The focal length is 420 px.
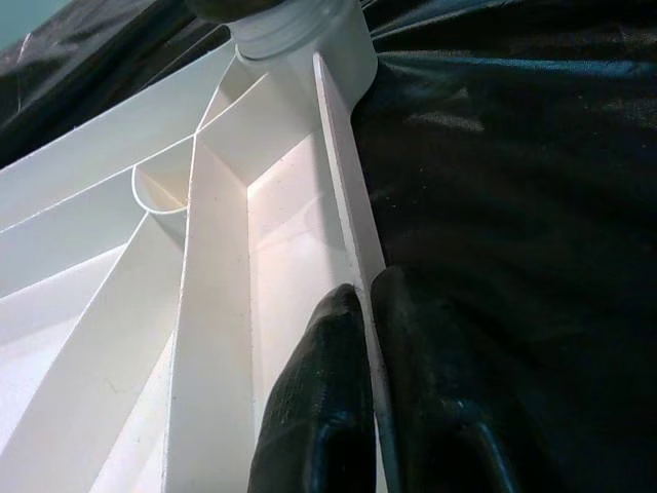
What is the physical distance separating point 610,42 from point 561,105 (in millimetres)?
32

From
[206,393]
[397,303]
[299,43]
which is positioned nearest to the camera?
[397,303]

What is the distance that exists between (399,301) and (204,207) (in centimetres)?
10.3

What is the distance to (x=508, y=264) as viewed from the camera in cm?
11.8

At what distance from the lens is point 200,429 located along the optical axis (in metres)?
0.10

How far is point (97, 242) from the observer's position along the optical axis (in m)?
0.21

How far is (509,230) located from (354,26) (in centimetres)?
10.4

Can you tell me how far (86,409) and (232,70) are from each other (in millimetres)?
146

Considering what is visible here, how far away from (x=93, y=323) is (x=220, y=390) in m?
0.06

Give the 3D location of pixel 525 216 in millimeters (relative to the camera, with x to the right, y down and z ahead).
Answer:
(58, -9, 125)

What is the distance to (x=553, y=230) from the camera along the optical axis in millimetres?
119

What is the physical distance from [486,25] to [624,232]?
11.1cm

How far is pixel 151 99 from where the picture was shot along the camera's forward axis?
0.21m

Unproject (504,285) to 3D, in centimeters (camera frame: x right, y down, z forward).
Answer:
(4.8, 1.1, 11.5)

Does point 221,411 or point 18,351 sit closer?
point 221,411

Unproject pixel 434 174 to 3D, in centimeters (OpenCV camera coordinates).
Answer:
(3.6, -2.5, 14.7)

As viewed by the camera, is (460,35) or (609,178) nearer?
(609,178)

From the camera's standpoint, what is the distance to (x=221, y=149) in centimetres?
17.9

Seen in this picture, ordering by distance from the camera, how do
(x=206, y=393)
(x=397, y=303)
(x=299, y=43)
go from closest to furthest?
(x=397, y=303), (x=206, y=393), (x=299, y=43)

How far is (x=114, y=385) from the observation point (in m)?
0.14

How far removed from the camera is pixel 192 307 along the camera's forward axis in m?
0.13

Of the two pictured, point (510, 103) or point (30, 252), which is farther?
point (30, 252)

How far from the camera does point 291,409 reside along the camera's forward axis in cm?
6.1
